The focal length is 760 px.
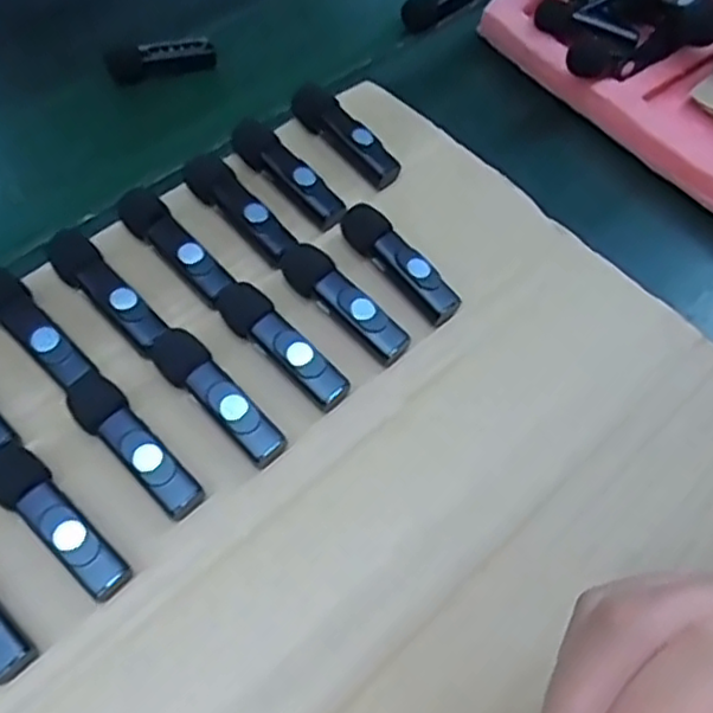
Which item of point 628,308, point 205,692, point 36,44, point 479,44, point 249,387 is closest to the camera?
point 205,692

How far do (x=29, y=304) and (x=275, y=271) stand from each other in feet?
0.33

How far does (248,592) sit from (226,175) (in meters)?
0.18

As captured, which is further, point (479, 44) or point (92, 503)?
point (479, 44)

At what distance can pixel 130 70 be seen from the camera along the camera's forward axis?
0.46 metres

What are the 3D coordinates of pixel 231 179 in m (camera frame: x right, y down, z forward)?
(-0.056, -0.079, 0.339)

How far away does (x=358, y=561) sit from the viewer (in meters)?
0.28

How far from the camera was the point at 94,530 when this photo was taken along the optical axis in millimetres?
262

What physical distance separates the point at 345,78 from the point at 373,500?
1.028ft

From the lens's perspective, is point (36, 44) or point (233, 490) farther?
point (36, 44)

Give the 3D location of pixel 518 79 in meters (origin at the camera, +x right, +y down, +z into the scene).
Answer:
(0.101, -0.173, 0.479)

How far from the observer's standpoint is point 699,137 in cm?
43.7

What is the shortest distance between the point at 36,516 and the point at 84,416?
0.04 meters

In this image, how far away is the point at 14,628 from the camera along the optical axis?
247 millimetres

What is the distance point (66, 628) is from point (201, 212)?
18.2 centimetres

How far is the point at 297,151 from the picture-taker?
0.38 m

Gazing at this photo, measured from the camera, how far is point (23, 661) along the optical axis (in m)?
0.24

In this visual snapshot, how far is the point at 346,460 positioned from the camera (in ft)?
0.97

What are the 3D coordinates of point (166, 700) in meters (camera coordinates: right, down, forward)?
(-0.062, 0.112, 0.248)

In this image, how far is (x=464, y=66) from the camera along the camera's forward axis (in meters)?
0.49

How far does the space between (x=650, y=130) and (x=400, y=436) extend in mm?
252

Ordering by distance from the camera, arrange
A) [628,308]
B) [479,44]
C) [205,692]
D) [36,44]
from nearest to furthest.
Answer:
[205,692] → [628,308] → [479,44] → [36,44]

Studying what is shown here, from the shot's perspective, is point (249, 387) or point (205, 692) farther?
point (249, 387)
